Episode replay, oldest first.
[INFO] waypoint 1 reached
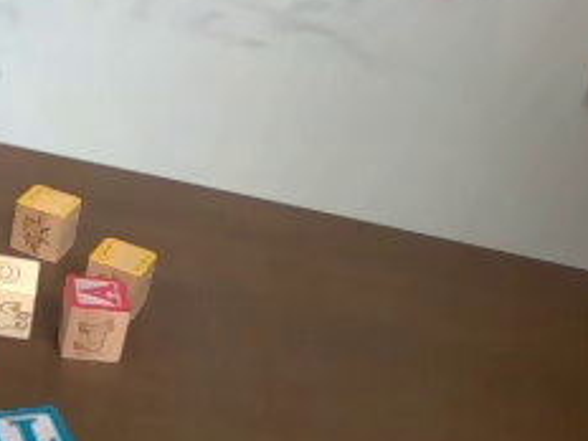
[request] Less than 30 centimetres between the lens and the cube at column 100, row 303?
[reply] No
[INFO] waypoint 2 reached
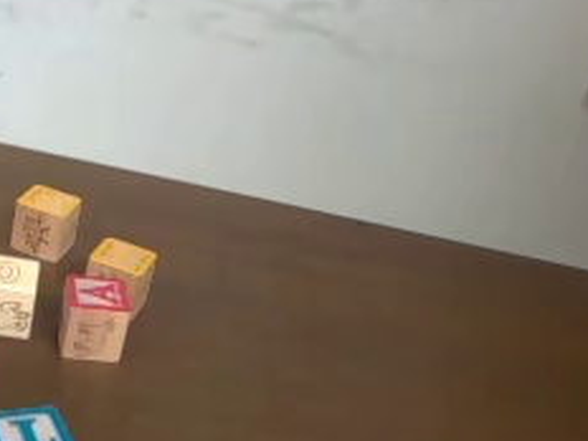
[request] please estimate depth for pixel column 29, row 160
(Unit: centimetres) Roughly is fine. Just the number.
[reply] 58
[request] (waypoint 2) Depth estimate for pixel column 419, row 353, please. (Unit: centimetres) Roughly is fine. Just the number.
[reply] 50
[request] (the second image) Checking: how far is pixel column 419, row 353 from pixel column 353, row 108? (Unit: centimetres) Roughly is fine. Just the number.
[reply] 20
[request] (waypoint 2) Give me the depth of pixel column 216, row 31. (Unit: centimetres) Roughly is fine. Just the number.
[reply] 58
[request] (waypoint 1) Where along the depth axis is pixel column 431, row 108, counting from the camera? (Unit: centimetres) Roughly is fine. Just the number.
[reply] 62
